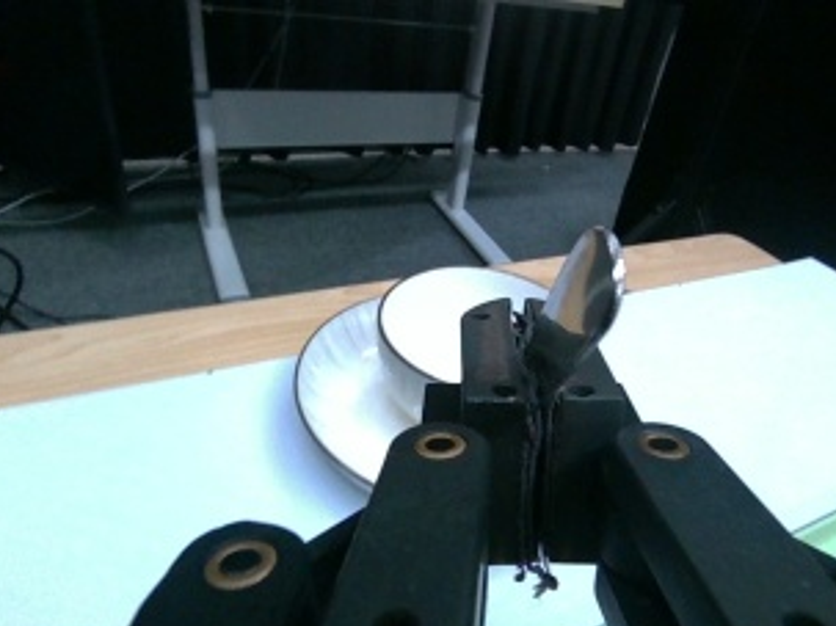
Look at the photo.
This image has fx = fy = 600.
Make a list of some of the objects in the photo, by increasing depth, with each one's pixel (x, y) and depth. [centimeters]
1. white plate: [343, 401]; 34.4 cm
2. white bowl: [420, 315]; 34.9 cm
3. white metal stand: [224, 119]; 154.2 cm

